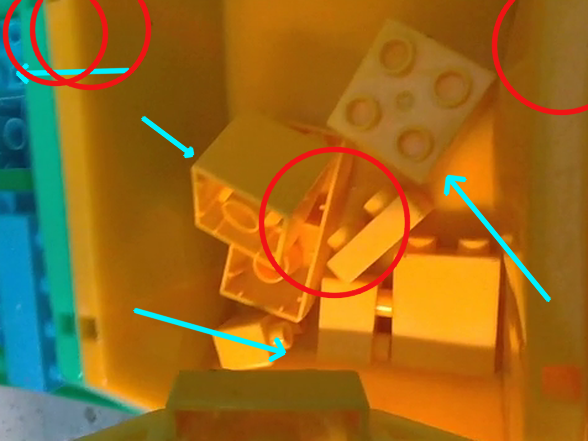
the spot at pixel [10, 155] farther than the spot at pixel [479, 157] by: 47 mm
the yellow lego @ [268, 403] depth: 80 mm
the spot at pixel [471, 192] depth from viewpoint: 161 mm
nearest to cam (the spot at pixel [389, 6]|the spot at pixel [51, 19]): the spot at pixel [51, 19]
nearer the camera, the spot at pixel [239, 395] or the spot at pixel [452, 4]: the spot at pixel [239, 395]
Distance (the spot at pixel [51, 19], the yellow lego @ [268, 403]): 108 mm
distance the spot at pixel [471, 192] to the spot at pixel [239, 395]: 111 mm
